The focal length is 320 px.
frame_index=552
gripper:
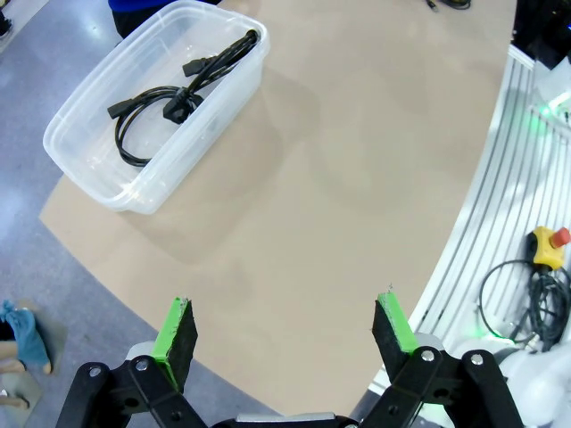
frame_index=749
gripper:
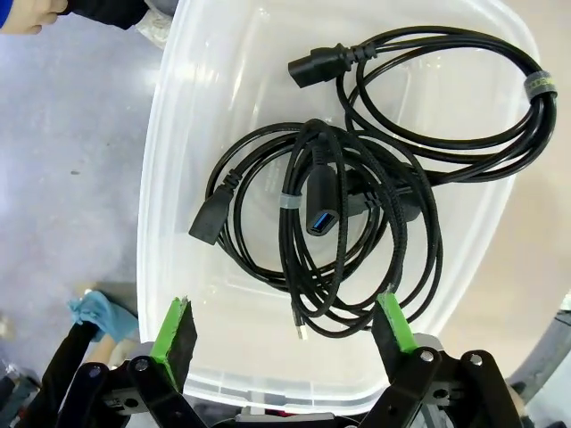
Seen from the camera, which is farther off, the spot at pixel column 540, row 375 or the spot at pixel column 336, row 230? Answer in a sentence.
Of the spot at pixel column 540, row 375 and the spot at pixel column 336, row 230, the more distant from the viewpoint is the spot at pixel column 540, row 375.
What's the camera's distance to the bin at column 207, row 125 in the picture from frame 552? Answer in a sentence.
Relative to the camera, the bin at column 207, row 125 in the picture from frame 552 sits at a depth of 40.5 cm.
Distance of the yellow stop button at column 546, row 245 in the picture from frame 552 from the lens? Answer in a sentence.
The yellow stop button at column 546, row 245 in the picture from frame 552 sits 52.1 cm from the camera.
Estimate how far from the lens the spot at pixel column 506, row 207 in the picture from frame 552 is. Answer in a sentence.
The distance from the camera to the spot at pixel column 506, row 207 in the picture from frame 552 comes out to 60.8 cm.
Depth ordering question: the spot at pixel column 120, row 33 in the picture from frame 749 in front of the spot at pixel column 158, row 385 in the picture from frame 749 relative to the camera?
No
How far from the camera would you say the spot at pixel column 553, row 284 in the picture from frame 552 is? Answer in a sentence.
Seen from the camera, the spot at pixel column 553, row 284 in the picture from frame 552 lies at a depth of 53.5 cm.
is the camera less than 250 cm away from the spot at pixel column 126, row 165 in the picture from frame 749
Yes
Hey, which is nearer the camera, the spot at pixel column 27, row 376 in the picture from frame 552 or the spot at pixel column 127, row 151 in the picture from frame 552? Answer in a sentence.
Of the spot at pixel column 27, row 376 in the picture from frame 552 and the spot at pixel column 127, row 151 in the picture from frame 552, the lower depth value goes to the spot at pixel column 127, row 151 in the picture from frame 552.
